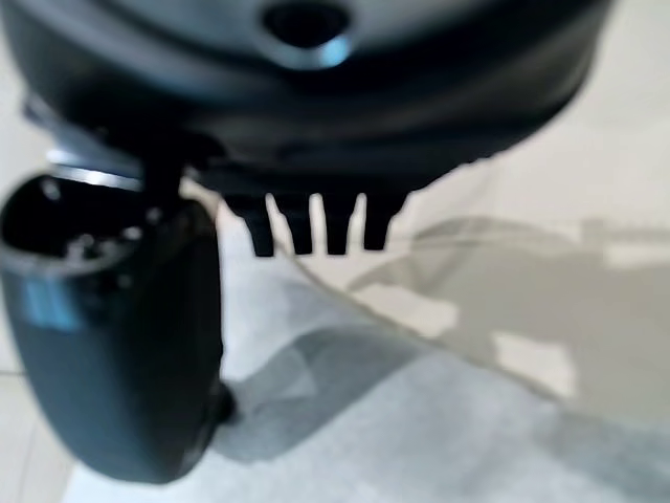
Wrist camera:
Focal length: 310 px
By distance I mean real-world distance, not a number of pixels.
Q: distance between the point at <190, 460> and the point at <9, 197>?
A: 8.5 cm
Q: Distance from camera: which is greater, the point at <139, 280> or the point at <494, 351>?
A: the point at <494, 351>
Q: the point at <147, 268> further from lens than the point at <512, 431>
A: no
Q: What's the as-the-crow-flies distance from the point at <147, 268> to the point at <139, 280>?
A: 0.3 cm
